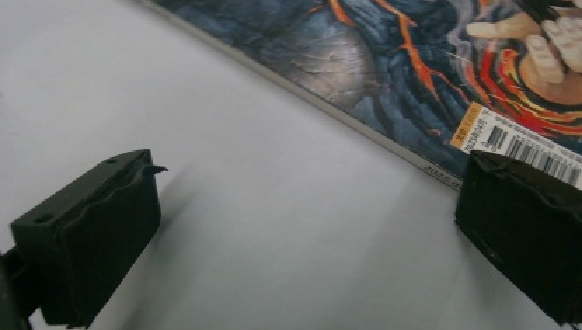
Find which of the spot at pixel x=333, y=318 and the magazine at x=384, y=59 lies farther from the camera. My answer is the magazine at x=384, y=59.
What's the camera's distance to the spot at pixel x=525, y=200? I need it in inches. Around 2.7 inches.
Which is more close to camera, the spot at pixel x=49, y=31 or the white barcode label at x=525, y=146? The white barcode label at x=525, y=146 is nearer.
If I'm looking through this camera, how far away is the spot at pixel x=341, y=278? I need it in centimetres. Maybe 9.3 centimetres.
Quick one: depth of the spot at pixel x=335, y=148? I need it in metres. Approximately 0.110 metres.
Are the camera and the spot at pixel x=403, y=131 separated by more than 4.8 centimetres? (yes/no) yes
